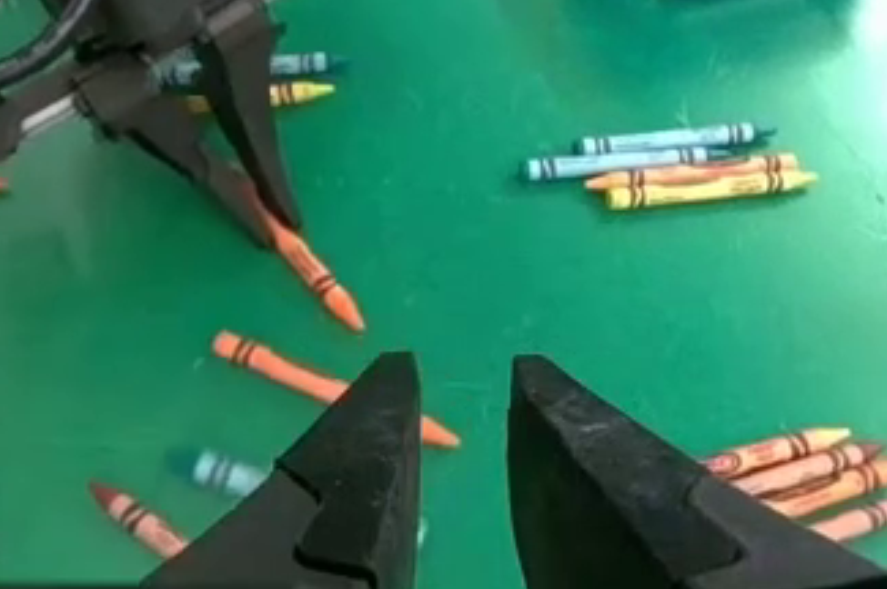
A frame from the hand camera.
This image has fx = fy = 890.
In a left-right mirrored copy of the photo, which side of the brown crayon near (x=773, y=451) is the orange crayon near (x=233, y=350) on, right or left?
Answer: right
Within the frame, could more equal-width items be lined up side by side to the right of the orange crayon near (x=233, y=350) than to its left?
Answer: yes
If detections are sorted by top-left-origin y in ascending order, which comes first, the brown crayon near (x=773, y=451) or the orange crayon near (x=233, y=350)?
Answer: the orange crayon
